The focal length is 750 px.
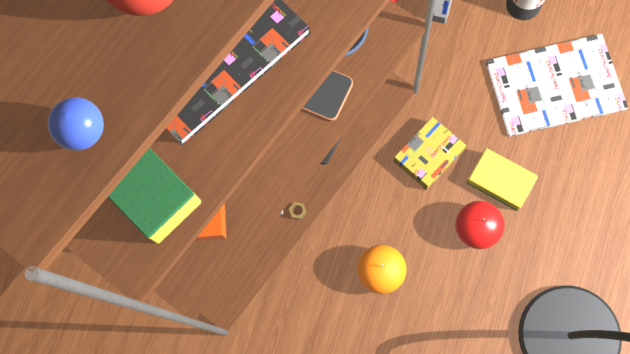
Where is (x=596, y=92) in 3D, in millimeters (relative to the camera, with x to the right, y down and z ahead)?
(475, -143, 1269)

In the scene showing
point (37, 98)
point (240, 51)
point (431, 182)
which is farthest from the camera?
point (431, 182)

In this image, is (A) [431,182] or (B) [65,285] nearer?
(B) [65,285]

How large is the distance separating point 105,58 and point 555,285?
89.0 centimetres

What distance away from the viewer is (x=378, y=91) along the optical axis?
4.229 feet

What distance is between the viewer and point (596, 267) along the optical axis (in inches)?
47.43

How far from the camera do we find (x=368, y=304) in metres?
1.212

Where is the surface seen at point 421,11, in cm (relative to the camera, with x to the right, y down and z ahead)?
(19.0, -29.5, 133.8)

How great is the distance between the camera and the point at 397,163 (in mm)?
1258

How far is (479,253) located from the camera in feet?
4.009

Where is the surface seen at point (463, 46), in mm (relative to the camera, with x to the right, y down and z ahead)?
(260, -228, 1316)

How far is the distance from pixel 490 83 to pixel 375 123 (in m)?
0.213

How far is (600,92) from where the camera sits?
1.268m

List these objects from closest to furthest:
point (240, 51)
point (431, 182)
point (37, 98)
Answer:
point (37, 98), point (240, 51), point (431, 182)

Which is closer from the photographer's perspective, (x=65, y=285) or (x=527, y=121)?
(x=65, y=285)

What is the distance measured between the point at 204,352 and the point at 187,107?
56.5 centimetres

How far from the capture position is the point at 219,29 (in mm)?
541

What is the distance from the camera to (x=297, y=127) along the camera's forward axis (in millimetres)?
1027

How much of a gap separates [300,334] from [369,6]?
60.0cm

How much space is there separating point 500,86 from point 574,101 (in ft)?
0.413

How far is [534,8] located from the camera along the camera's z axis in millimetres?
1279

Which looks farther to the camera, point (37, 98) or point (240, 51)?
point (240, 51)

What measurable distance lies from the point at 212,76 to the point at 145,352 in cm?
60.8
